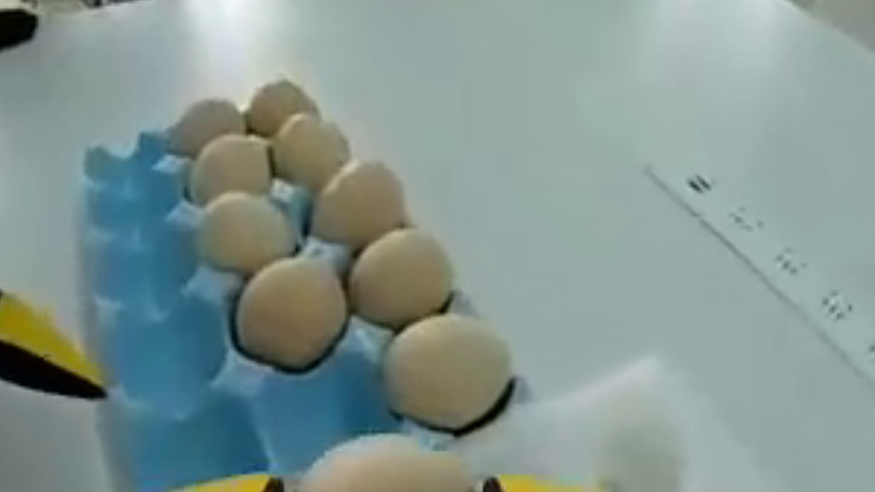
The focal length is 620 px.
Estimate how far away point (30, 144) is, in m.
0.400
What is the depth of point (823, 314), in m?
0.286
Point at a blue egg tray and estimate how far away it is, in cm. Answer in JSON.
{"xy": [191, 417], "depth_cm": 20.8}
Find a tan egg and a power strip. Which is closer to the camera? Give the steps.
Tan egg: pixel (446, 361), depth ≈ 20.5 cm
Power strip: pixel (861, 332), depth ≈ 27.3 cm
Comparison: 20.5 < 27.3
Closer to the camera: tan egg
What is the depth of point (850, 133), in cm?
46.0
